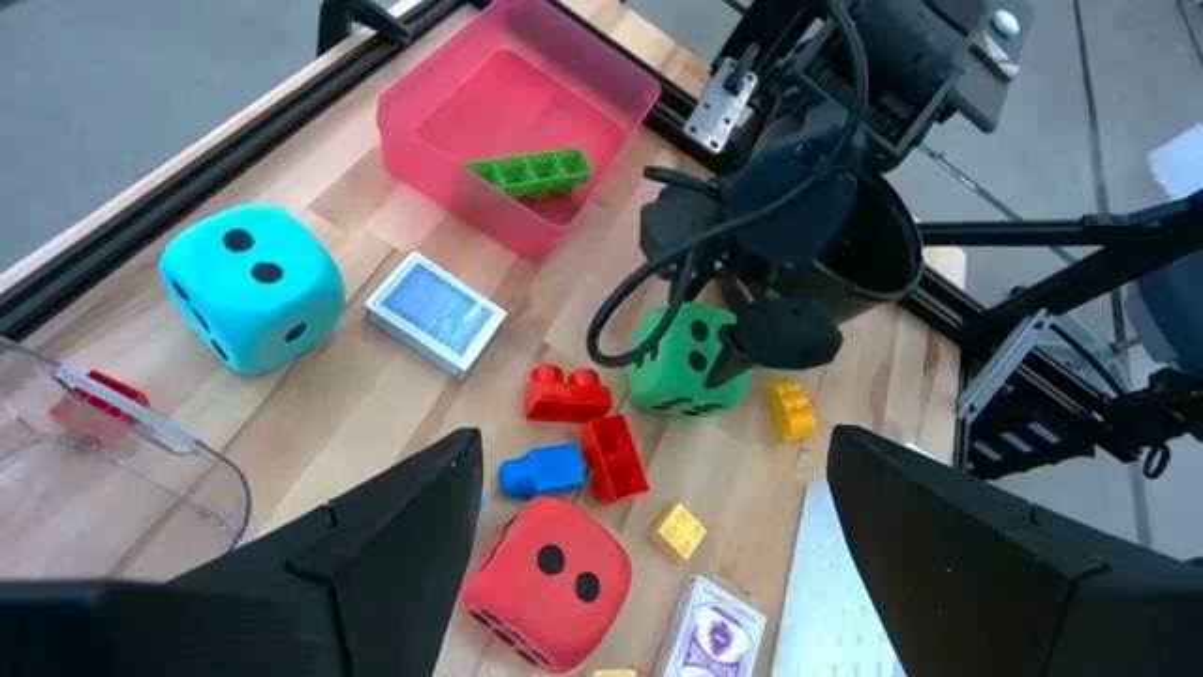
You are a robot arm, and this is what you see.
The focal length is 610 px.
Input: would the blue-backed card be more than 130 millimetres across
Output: nope
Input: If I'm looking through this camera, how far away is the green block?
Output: 556 millimetres
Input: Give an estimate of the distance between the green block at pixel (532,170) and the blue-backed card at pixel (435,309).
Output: 168 millimetres
